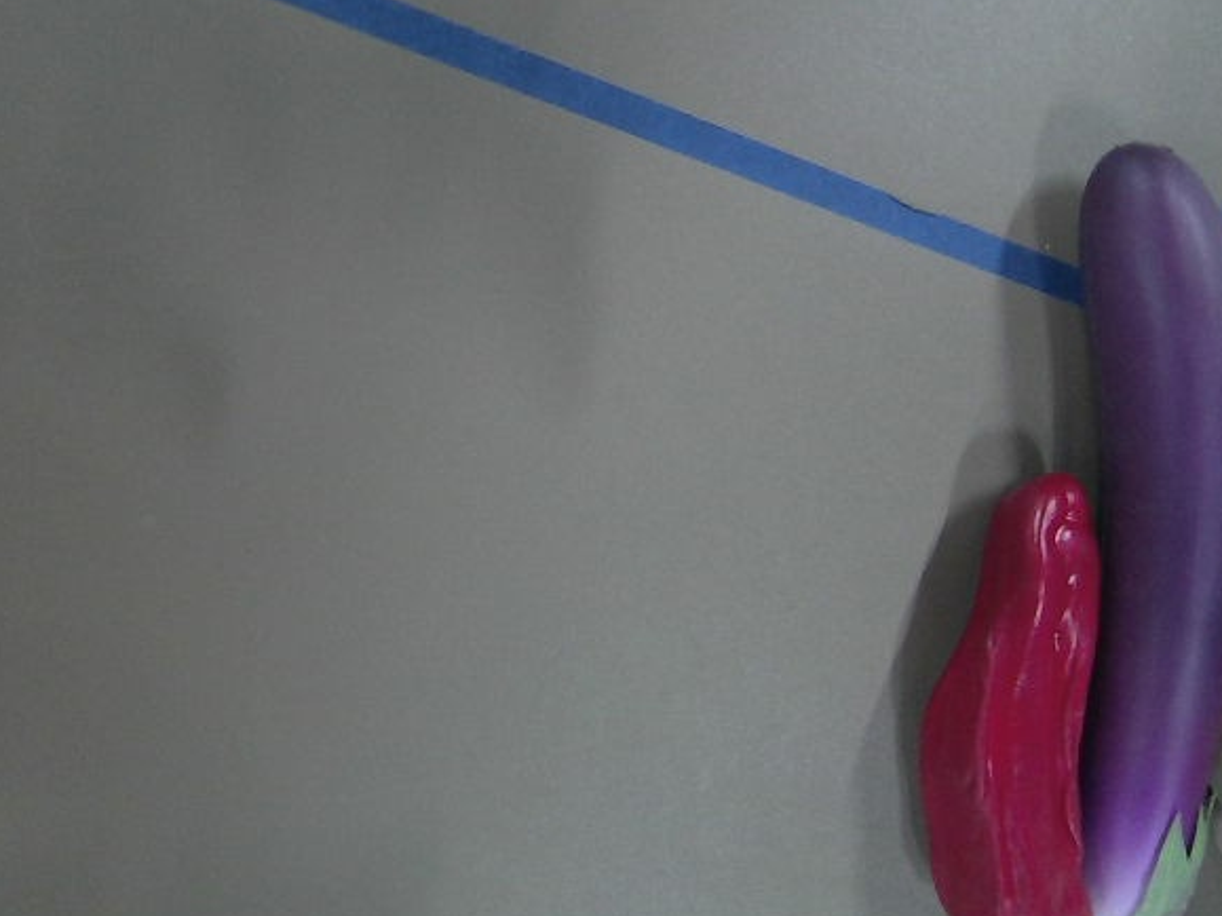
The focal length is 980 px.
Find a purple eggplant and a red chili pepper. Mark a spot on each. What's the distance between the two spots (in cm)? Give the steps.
Purple eggplant: at (1166, 292), depth ≈ 24.8 cm
Red chili pepper: at (1001, 733), depth ≈ 26.1 cm
Difference across the image ≈ 12.1 cm
Depth difference = 26.1 - 24.8 = 1.3 cm
Distance = sqrt(difference across the image^2 + depth difference^2) = sqrt(12.1^2 + 1.3^2) = 12.2 cm
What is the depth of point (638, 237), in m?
0.253
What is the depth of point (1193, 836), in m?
0.271
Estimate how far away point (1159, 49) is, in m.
0.269
